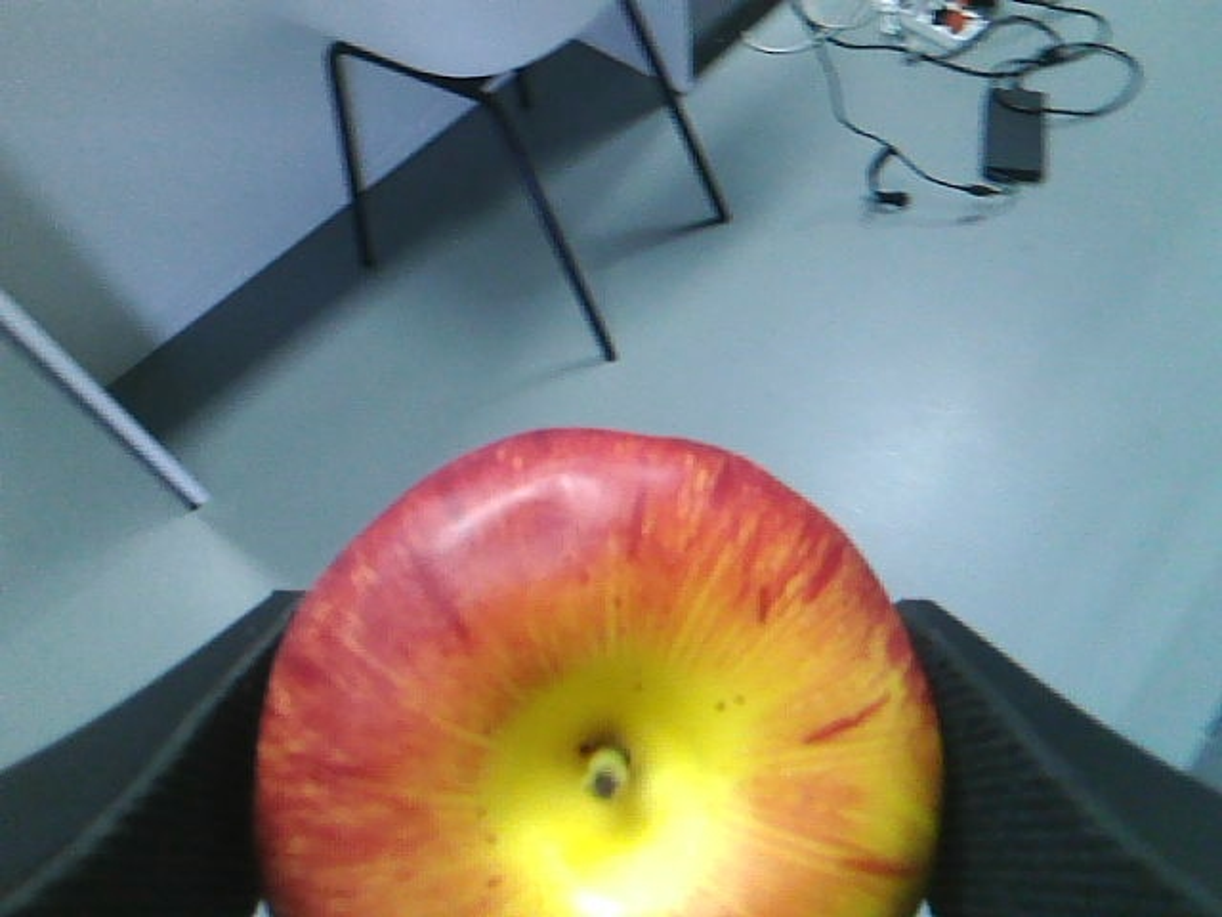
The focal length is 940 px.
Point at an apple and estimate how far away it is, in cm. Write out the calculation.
Position in the image: (600, 679)
Edge pixels: (273, 673), (921, 673)
Apparent size = 921 - 273 = 648 px
Actual size ≈ 6.8 cm
Distance = focal length × actual size / apparent size = 940 × 6.8 / 648 = 9.9 cm
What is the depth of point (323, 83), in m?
1.550
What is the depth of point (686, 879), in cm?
9.2
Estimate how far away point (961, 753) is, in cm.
9.6
